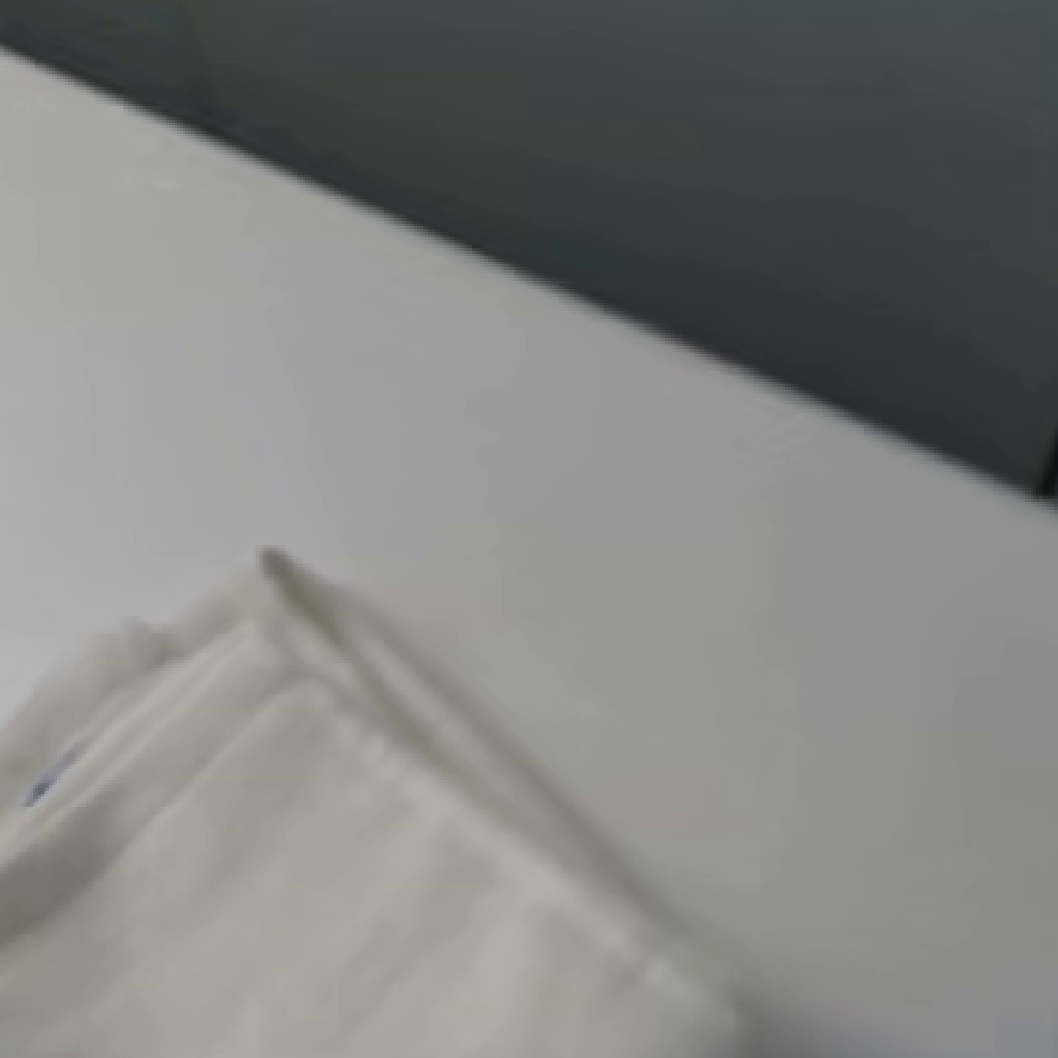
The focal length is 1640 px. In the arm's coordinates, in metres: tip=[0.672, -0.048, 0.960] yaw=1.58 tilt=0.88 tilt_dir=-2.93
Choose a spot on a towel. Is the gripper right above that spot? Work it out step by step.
Towel: at (301, 879)
Going straight down, the gripper lands: below the picture
Gap right in the picture ≈ -0.070 m
Gap up in the picture ≈ 0.041 m
Picture right, in the arm's axes = (cos(yaw), sin(yaw)) = (cos(1.58), sin(1.58)) = (-0.009, 1.000)
Picture up, in the arm's axes = (-sin(yaw), cos(yaw)) = (-1.000, -0.009)
Move = gap right × picture right + gap up × picture up = -0.070 × (-0.009, 1.000) + 0.041 × (-1.000, -0.009) = (-0.040, -0.070) m
Target = tip + move = (0.672, -0.048) + (-0.040, -0.070) = (0.632, -0.118) m
Length of the move = √((-0.040)² + (-0.070)²) = 0.081 m
Lined up (within 0.02 m)? 0.081 ≥ 0.02, so no
